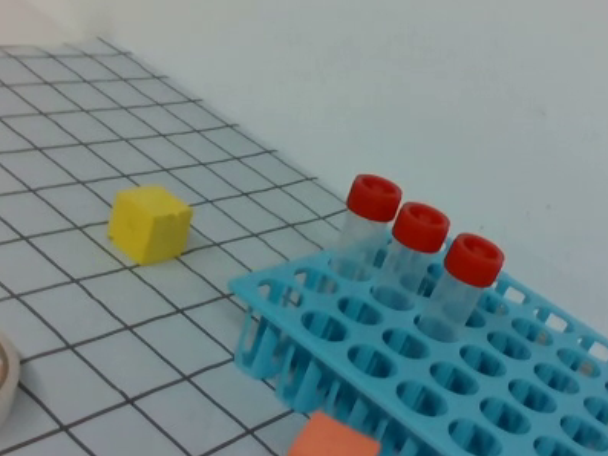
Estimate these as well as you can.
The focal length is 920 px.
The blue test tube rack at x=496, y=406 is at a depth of 18.5 inches.
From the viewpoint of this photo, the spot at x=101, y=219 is 23.3 inches away.
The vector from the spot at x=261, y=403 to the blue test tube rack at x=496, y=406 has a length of 4.8 inches.
